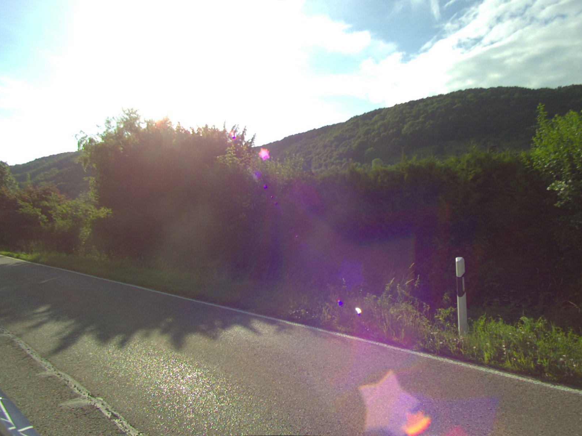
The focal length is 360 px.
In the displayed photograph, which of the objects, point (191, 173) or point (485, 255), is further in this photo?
point (191, 173)

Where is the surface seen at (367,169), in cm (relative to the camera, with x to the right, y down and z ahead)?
(219, -135, 1042)

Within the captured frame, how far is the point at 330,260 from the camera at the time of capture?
36.2 feet

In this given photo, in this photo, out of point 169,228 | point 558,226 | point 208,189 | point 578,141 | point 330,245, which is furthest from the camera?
point 169,228

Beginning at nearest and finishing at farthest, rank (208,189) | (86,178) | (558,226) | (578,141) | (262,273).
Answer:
(558,226) → (578,141) → (262,273) → (208,189) → (86,178)

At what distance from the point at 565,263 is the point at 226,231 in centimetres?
991

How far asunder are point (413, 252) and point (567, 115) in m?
4.36

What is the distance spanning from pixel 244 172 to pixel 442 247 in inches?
276

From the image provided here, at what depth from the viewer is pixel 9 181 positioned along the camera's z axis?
57.6 metres

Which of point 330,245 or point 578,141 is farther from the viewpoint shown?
point 330,245

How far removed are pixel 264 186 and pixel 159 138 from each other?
320 inches

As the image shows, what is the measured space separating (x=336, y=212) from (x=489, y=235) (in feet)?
13.2

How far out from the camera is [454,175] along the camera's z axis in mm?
8769

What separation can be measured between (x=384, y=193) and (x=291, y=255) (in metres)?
3.79

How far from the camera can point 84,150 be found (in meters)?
24.4

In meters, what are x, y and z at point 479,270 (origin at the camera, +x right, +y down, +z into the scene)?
(4.16, 1.11, 8.07)

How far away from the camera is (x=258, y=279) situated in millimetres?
12952

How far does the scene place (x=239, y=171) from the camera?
13514 millimetres

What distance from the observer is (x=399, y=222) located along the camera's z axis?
30.3 ft

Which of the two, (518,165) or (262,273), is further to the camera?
(262,273)

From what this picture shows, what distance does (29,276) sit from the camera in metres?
10.2

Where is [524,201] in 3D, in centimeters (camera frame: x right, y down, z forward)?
(470, -33, 740)

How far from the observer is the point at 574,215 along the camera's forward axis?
264 inches
